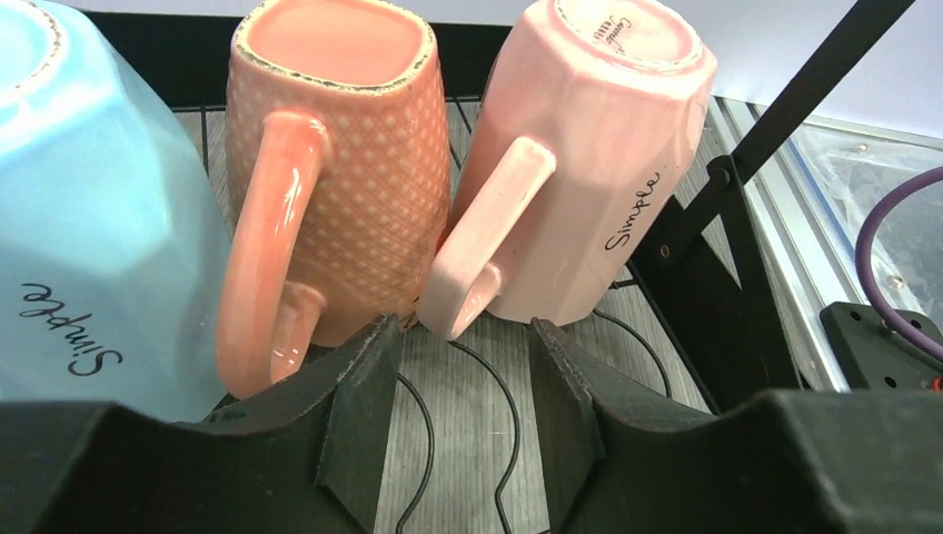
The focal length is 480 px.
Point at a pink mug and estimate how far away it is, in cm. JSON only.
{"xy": [587, 134], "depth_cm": 13.8}
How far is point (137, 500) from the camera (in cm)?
3.8
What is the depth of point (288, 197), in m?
0.117
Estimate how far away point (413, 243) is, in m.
0.155
